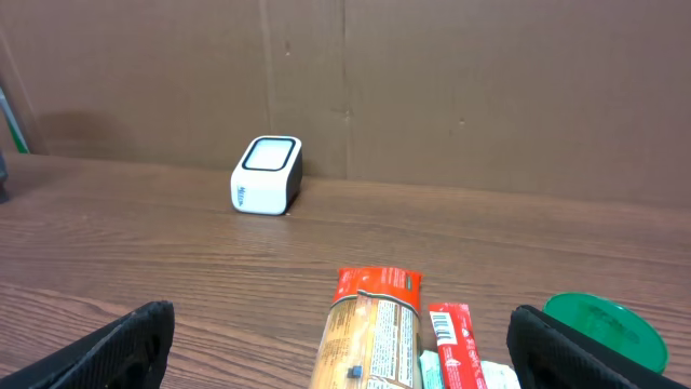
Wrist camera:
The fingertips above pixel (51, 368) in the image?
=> Yes.
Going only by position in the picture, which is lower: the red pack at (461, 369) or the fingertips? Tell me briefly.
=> The red pack at (461, 369) is lower in the picture.
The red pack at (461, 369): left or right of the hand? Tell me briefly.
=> Right, judging by the image.
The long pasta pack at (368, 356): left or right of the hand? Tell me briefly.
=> Right, judging by the image.
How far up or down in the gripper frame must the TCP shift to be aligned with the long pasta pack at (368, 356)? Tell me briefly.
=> Estimate: 14.6 centimetres down.
